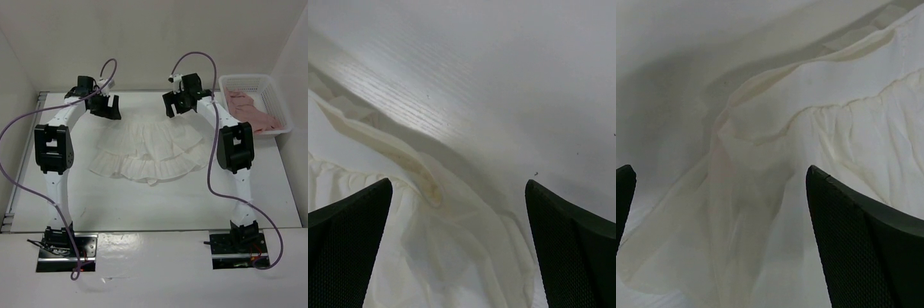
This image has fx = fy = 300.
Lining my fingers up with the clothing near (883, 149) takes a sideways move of 11.4 cm to the right.
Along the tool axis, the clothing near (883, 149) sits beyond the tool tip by 4.6 cm.
